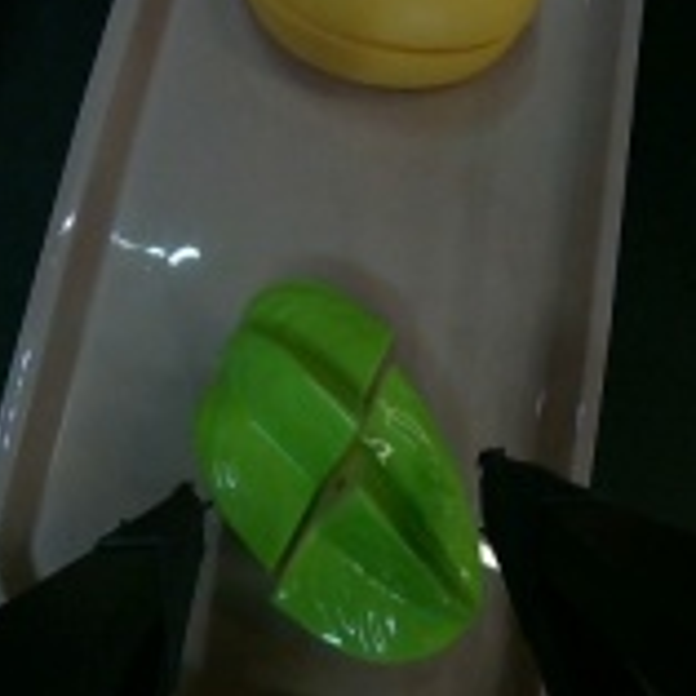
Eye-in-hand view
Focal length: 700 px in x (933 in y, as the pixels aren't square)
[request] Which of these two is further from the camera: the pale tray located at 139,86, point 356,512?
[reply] pale tray located at 139,86
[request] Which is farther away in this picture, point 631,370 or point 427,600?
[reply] point 631,370
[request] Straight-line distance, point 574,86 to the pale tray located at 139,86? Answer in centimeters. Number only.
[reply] 13.1
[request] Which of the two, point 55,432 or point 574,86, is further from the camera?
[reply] point 574,86
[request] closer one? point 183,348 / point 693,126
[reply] point 183,348
